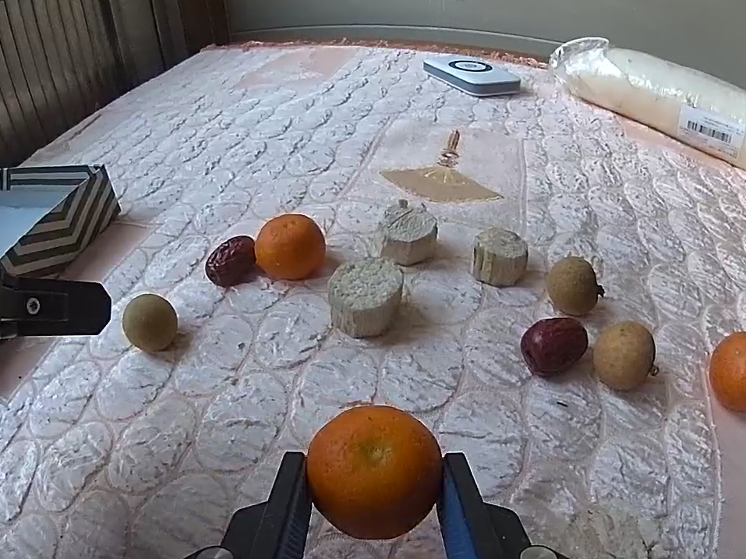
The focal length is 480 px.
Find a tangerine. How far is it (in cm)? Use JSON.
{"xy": [373, 471], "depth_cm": 10.4}
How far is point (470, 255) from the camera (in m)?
0.23
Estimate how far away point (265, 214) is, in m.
0.26
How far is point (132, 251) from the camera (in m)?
0.25
